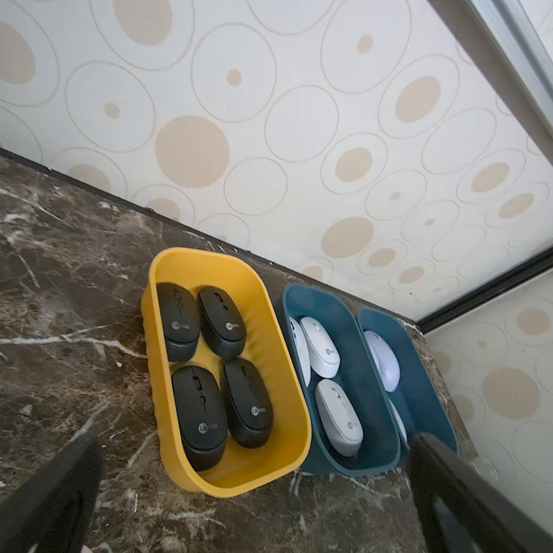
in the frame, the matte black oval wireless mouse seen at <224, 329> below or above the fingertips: Above.
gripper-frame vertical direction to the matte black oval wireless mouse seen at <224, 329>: Down.
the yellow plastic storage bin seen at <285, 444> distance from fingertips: 28 centimeters.
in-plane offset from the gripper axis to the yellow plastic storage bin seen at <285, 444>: Right: 4 centimeters, down: 22 centimeters.
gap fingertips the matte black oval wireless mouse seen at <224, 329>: 29 centimeters.
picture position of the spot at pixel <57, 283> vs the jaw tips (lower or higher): Higher.
